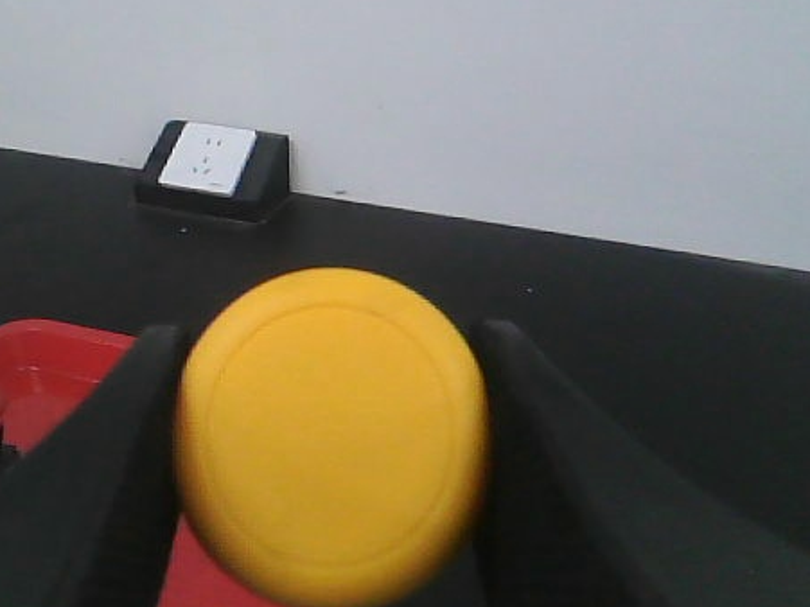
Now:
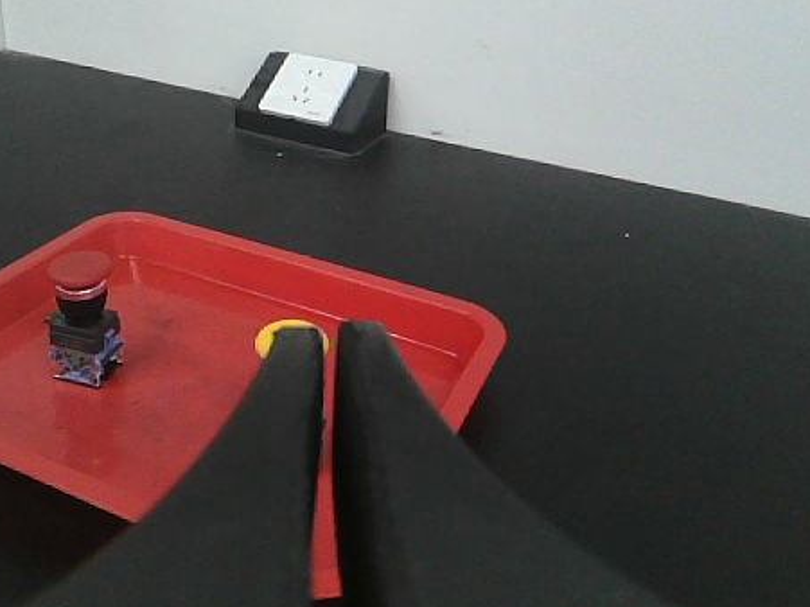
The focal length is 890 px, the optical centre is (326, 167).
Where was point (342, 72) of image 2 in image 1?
[241, 140]
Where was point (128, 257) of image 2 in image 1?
[27, 368]
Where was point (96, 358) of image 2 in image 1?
out of view
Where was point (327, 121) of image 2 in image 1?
[230, 191]
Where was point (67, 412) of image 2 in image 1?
out of view
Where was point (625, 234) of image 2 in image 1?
[529, 289]
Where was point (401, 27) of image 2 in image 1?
[297, 91]
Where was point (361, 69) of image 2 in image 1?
[260, 134]
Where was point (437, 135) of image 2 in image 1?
[341, 194]
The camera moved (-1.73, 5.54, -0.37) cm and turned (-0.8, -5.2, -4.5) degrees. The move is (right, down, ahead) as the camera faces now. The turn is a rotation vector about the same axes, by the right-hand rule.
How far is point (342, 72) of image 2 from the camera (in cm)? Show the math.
Same point in image 1: (241, 140)
Lens distortion: small
With the camera's turn undone = (241, 140) rotated by (0.8, 5.2, 4.5) degrees = (325, 124)
Disparity in y = 124 - 72 = 52 px
Pixels from centre = 124 - 167 = -43 px
Depth = (focal length * move down - pixels from centre * move ahead) / disparity = (890 * 5.54 - (-43) * (-0.37)) / 52 = (4930.6 - 15.91) / 52 = 4914.69 / 52 = 94.5 cm
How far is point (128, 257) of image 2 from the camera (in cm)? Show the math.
Same point in image 1: (27, 368)
Lens distortion: small
With the camera's turn undone = (27, 368) rotated by (0.8, 5.2, 4.5) degrees = (101, 330)
Disparity in y = 330 - 257 = 73 px
Pixels from centre = 330 - 167 = 163 px
Depth = (focal length * move down - pixels from centre * move ahead) / disparity = (890 * 5.54 - 163 * (-0.37)) / 73 = (4930.6 - (-60.31)) / 73 = 4990.91 / 73 = 68.4 cm
